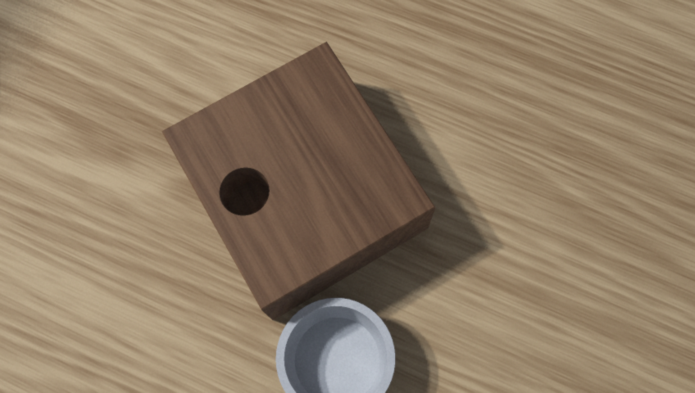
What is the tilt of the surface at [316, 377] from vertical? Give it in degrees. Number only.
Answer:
90
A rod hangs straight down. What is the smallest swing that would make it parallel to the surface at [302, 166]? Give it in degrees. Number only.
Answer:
90
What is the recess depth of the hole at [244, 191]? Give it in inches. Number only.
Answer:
0.8
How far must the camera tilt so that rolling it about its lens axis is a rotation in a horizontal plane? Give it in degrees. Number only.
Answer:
16
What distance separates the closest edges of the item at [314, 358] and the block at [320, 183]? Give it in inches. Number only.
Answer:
0.2
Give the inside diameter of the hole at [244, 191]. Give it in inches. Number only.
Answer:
0.8
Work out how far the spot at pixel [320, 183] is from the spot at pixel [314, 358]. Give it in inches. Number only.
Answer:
3.0
